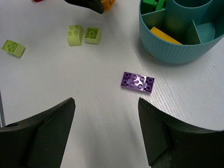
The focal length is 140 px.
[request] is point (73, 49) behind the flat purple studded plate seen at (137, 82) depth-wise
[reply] yes
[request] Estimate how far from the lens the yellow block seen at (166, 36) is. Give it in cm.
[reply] 24.1 centimetres
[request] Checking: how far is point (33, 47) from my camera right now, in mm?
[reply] 371 millimetres
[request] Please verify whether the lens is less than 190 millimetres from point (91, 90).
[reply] no
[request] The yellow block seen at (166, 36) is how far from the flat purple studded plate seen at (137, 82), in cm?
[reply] 9.9 centimetres
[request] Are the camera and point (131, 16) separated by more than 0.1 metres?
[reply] yes
